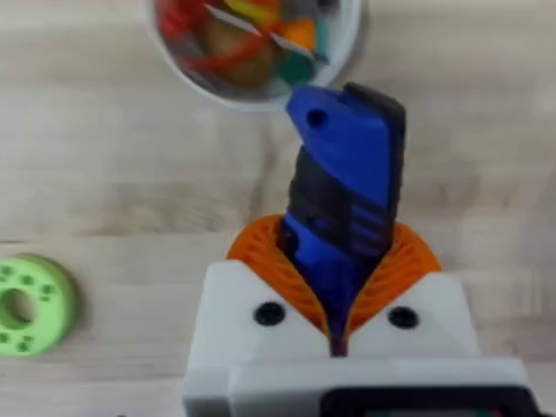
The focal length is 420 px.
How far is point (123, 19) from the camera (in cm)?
36.8
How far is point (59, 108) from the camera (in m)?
0.377
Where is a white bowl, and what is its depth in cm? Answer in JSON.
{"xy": [345, 23], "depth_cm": 31.5}
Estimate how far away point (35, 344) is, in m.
0.376
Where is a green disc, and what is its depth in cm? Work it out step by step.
Position in the image: (17, 330)
Endpoints: (20, 255), (20, 356)
Apparent size = 356 − 255 = 101 px
Physical size ≈ 9.1 cm
Distance = focal length × physical size ÷ apparent size = 420 × 9.1 ÷ 101 = 37.8 cm
